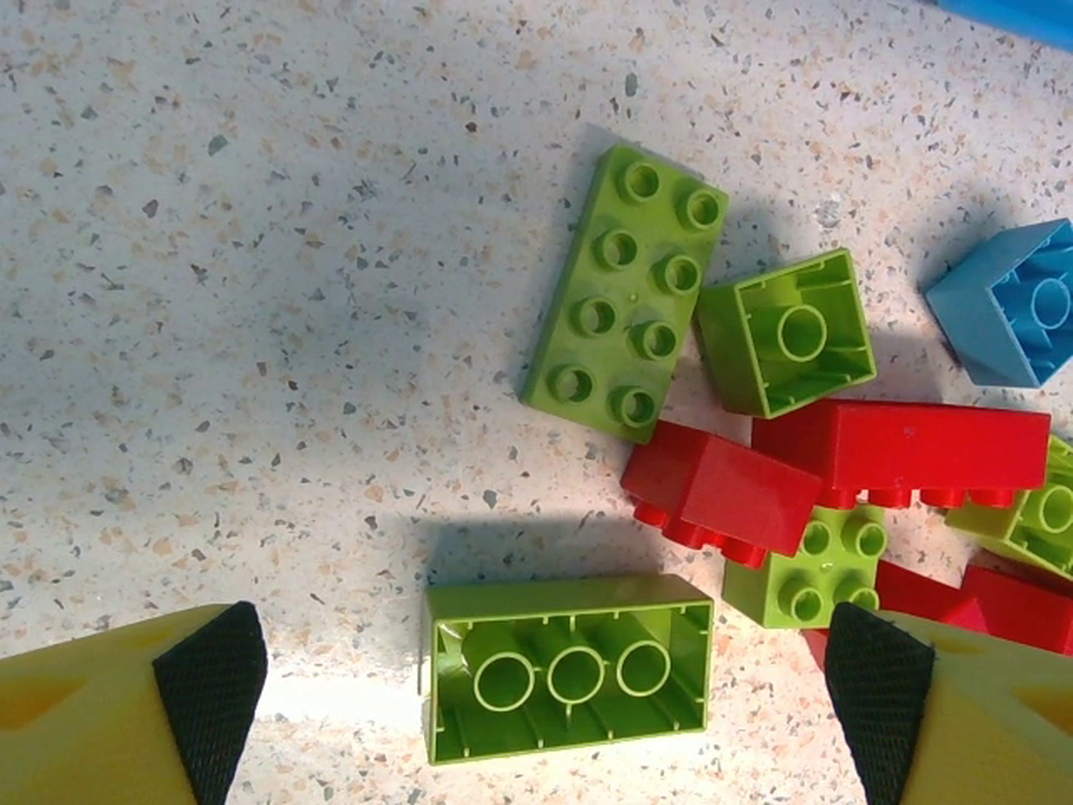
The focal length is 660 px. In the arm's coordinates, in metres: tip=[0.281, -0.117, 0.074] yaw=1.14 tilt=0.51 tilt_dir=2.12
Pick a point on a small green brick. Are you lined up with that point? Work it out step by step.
Small green brick: pixel (649, 227)
Where the gripper would land: (466, 532)
Offset right in the image ~ 0.041 m
Offset up in the image ~ 0.072 m
Image right, in the arm's axes = (cos(yaw), sin(yaw)) = (cos(1.14), sin(1.14)) = (0.418, 0.909)
Image up, in the arm's axes = (-sin(yaw), cos(yaw)) = (-0.909, 0.418)
Move = offset right * image right + offset up * image up = 0.041 * (0.418, 0.909) + 0.072 * (-0.909, 0.418) = (-0.048, 0.067) m
New position = tip + move = (0.281, -0.117) + (-0.048, 0.067) = (0.233, -0.050) m
Distance to move = sqrt((-0.048)**2 + 0.067**2) = 0.082 m
Lined up (within 0.02 m)? 0.082 >= 0.02, so no
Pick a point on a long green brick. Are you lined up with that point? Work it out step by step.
Long green brick: pixel (539, 666)
Where the gripper would land: (466, 532)
Offset right in the image ~ 0.012 m
Offset up in the image ~ -0.026 m
Image right, in the arm's axes = (cos(yaw), sin(yaw)) = (cos(1.14), sin(1.14)) = (0.418, 0.909)
Image up, in the arm's axes = (-sin(yaw), cos(yaw)) = (-0.909, 0.418)
Move = offset right * image right + offset up * image up = 0.012 * (0.418, 0.909) + (-0.026) * (-0.909, 0.418) = (0.029, 0.000) m
New position = tip + move = (0.281, -0.117) + (0.029, 0.000) = (0.310, -0.117) m
Distance to move = sqrt(0.029**2 + 0.000**2) = 0.029 m
Lined up (within 0.02 m)? 0.029 >= 0.02, so no
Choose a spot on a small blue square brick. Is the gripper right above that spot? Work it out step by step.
Small blue square brick: pixel (1000, 306)
Where the gripper would land: (466, 532)
Offset right in the image ~ 0.140 m
Offset up in the image ~ 0.055 m
Image right, in the arm's axes = (cos(yaw), sin(yaw)) = (cos(1.14), sin(1.14)) = (0.418, 0.909)
Image up, in the arm's axes = (-sin(yaw), cos(yaw)) = (-0.909, 0.418)
Move = offset right * image right + offset up * image up = 0.140 * (0.418, 0.909) + 0.055 * (-0.909, 0.418) = (0.009, 0.150) m
New position = tip + move = (0.281, -0.117) + (0.009, 0.150) = (0.290, 0.033) m
Distance to move = sqrt(0.009**2 + 0.150**2) = 0.150 m
Lined up (within 0.02 m)? 0.150 >= 0.02, so no
